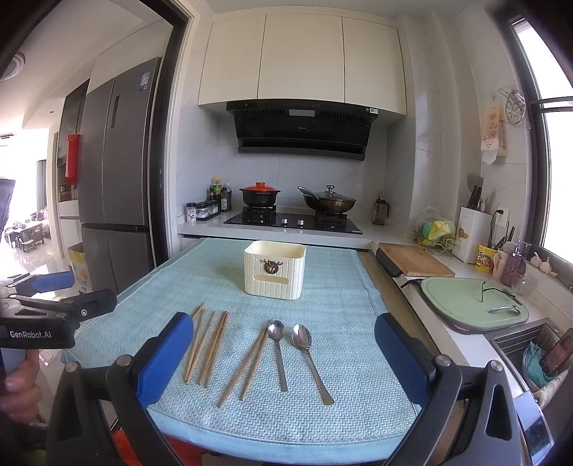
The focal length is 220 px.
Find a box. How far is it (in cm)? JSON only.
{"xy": [273, 266], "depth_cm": 56.6}
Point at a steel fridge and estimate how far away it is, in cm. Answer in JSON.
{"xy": [116, 118], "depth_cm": 88.8}
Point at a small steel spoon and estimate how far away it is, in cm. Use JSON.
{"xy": [301, 335], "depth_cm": 42.5}
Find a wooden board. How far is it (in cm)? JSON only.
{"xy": [414, 261], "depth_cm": 68.6}
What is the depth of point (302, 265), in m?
0.57
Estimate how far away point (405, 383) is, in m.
0.07
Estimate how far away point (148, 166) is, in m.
0.94
